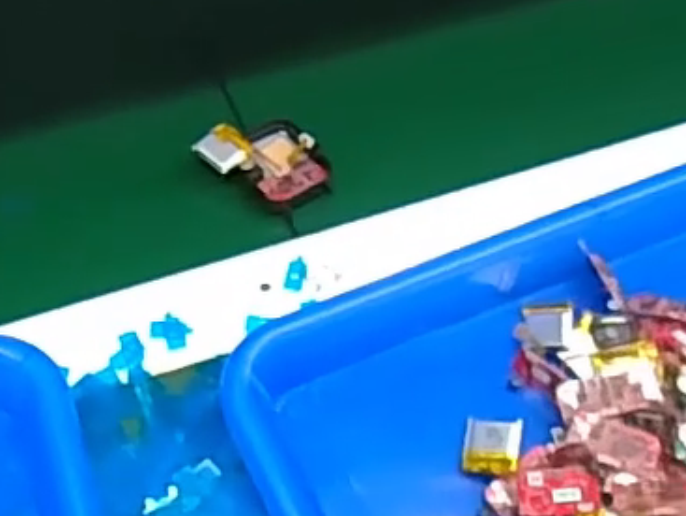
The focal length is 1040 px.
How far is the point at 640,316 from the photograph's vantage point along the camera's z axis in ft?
1.36

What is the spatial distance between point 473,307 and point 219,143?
5.06 inches

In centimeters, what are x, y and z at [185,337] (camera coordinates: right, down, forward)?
(-6.2, 3.1, 41.0)

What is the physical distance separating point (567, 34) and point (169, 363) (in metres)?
0.44

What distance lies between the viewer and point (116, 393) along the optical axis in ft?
1.29

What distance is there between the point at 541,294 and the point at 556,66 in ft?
1.13

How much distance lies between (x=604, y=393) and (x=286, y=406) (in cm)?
11.5

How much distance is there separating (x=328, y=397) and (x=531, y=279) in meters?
0.10

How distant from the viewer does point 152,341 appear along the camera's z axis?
0.41 meters

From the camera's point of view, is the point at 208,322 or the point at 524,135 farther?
the point at 524,135

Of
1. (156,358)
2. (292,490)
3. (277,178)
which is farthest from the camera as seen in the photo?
(277,178)

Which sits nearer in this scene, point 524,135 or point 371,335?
point 371,335

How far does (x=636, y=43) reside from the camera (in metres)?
0.72

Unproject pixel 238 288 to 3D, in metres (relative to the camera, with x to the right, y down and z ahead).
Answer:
(-0.043, 0.013, 0.424)

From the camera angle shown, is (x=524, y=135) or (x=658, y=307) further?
(x=524, y=135)

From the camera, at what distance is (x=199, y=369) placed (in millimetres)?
405

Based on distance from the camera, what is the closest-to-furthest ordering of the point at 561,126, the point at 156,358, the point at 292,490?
the point at 292,490 → the point at 156,358 → the point at 561,126

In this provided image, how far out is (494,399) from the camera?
407 millimetres

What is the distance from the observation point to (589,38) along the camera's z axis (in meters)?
0.73

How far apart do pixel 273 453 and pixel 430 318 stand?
0.291 ft

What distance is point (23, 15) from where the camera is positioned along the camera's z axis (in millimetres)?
1017

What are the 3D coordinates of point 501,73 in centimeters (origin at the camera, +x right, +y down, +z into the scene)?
(10.9, -12.8, 73.4)

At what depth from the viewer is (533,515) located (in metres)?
0.36
